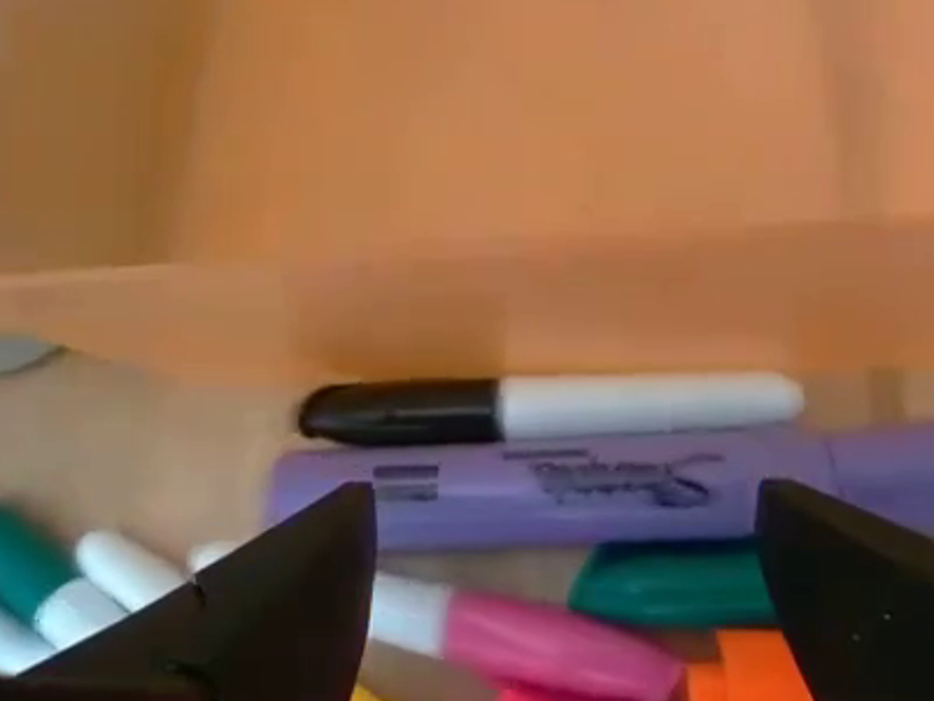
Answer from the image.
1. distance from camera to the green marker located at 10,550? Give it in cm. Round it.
Somewhere near 15 centimeters.
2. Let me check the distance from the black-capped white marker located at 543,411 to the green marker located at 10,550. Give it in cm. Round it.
Best guess: 11 centimeters.
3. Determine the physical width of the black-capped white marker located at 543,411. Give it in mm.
Around 10 millimeters across.
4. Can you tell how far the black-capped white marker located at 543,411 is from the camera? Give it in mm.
Depth: 130 millimeters.
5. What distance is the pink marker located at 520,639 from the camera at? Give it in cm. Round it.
Depth: 12 centimeters.
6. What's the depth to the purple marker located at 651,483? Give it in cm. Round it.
Somewhere near 12 centimeters.
